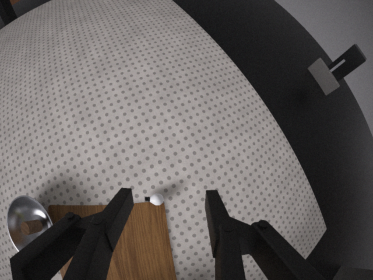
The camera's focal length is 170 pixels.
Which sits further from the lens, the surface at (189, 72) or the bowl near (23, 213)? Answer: the surface at (189, 72)
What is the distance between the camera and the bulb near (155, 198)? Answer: roughly 32.6 centimetres
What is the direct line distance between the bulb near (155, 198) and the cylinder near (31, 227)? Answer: roughly 29.1 centimetres
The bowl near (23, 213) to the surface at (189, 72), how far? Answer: roughly 59.2 centimetres
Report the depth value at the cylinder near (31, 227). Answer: roughly 21.7 centimetres
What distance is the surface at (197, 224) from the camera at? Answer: roughly 35.2 centimetres
